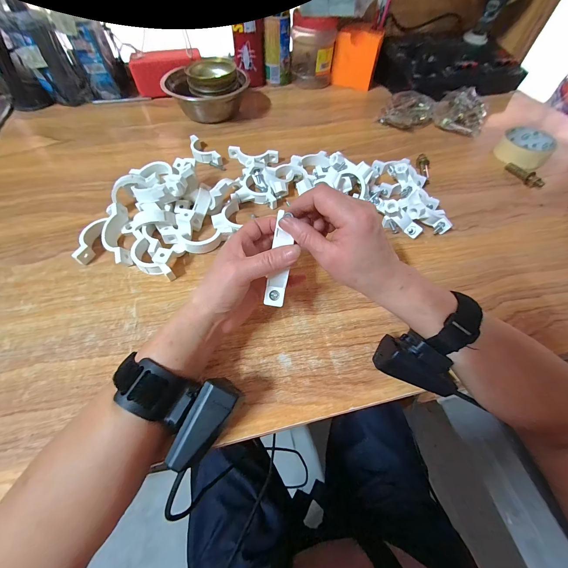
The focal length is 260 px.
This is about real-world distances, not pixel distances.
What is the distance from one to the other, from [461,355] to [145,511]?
1050 mm

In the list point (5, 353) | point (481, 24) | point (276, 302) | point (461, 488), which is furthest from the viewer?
point (461, 488)

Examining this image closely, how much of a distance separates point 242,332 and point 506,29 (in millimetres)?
986

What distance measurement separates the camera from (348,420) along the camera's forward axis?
0.507 metres

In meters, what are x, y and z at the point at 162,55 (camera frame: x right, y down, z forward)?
(-0.254, -0.478, 0.538)

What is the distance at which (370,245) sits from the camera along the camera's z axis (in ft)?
0.664

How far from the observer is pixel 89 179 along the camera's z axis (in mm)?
433

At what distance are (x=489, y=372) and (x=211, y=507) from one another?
16.84 inches

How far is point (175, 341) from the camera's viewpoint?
0.208m

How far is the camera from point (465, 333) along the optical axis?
21.7 centimetres

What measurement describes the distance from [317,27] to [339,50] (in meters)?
0.068

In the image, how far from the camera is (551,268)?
341 millimetres

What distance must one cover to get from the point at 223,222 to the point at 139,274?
12.9 cm

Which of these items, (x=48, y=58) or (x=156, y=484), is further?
(x=156, y=484)

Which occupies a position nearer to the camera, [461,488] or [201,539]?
[201,539]

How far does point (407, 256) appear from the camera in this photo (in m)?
0.350

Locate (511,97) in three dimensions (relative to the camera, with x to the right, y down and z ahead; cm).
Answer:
(57.3, -47.0, 65.0)

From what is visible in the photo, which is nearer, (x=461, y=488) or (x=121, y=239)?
(x=121, y=239)

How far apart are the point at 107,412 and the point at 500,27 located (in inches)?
43.75

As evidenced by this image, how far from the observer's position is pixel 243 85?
52.8 centimetres

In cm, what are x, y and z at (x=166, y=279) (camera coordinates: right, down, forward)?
(-14.6, -0.6, 32.1)

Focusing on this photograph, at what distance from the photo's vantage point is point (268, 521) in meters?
0.393

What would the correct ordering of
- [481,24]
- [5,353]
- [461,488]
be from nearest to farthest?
[5,353] < [481,24] < [461,488]
